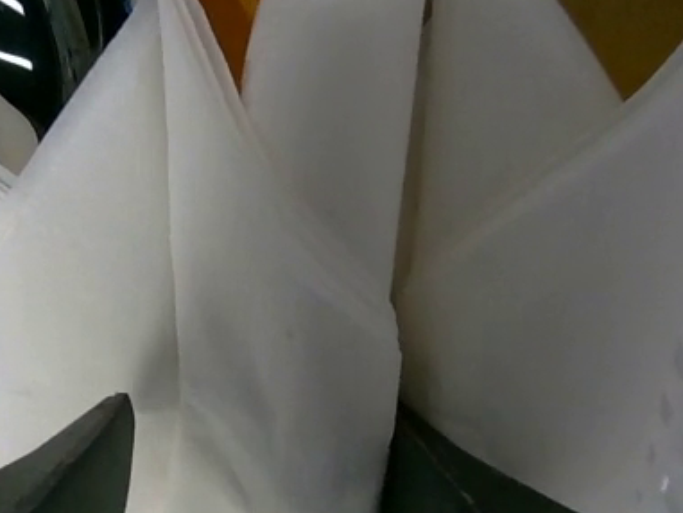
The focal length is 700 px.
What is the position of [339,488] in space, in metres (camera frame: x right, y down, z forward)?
(0.000, 0.040, 0.118)

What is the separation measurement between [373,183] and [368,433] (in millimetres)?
41

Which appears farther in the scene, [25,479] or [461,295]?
[461,295]

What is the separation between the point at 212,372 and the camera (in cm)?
11.3

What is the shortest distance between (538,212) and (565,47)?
2.3cm

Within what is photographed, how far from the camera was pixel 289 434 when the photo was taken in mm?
113

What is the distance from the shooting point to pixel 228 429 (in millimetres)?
115

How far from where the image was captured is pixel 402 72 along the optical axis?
0.101 meters

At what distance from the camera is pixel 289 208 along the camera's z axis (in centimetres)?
10.0

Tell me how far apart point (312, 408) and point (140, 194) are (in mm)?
46

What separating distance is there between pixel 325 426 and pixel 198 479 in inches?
1.09

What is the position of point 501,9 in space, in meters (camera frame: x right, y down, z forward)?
(0.021, -0.033, 0.100)

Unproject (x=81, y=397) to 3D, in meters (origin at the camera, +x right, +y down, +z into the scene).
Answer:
(-0.055, 0.029, 0.140)

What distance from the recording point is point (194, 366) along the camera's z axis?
0.114m

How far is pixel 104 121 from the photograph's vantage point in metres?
0.111

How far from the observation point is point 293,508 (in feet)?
0.384

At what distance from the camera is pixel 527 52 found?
4.00 inches

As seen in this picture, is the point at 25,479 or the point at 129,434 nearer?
the point at 25,479

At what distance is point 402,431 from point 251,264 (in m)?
0.040

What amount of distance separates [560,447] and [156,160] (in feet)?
0.287

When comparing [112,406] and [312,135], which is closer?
[312,135]
